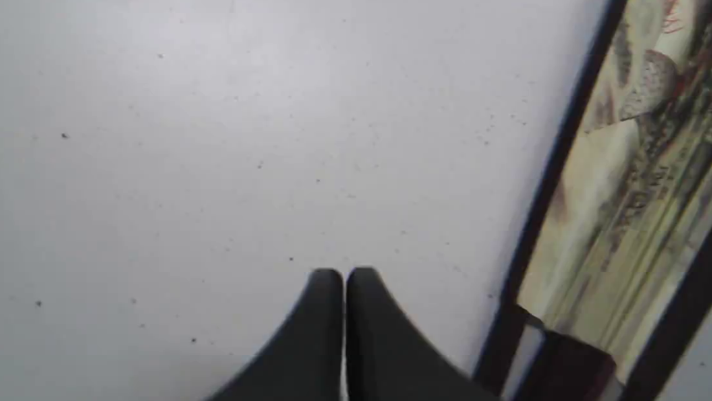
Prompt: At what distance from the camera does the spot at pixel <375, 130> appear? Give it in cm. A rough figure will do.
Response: 18

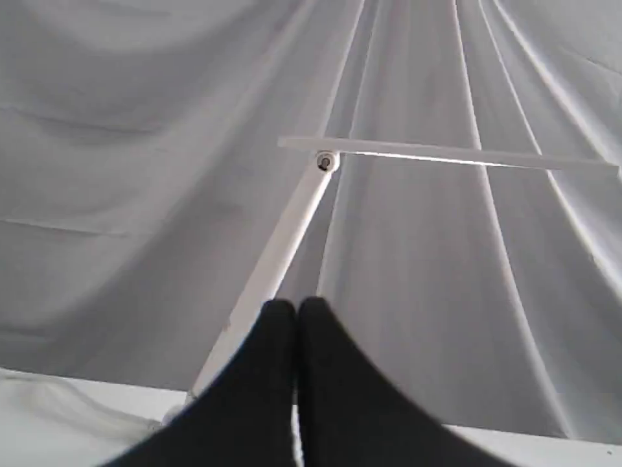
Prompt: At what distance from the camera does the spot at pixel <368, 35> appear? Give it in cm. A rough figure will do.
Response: 136

